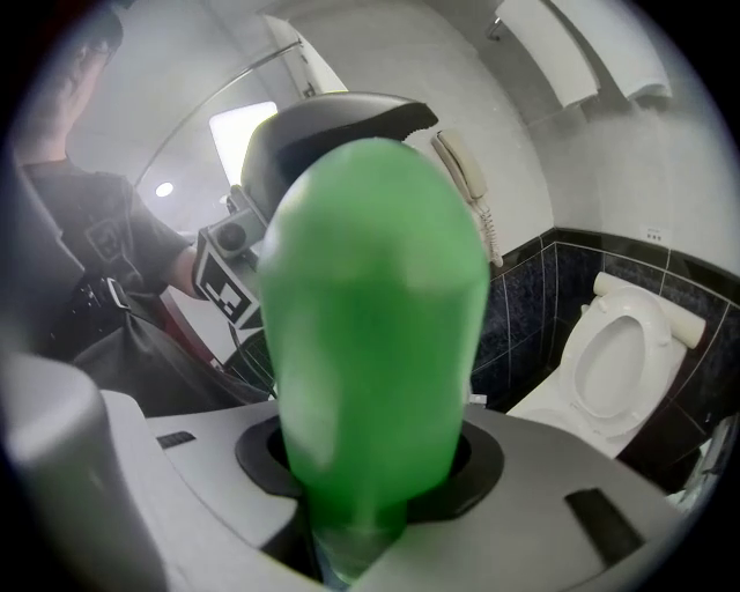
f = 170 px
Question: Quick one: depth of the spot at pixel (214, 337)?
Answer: 44.0in

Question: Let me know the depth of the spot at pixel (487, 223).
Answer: 17.5in

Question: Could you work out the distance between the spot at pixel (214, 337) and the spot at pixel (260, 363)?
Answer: 22.1in

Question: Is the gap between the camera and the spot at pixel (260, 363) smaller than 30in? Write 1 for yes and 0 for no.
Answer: 0

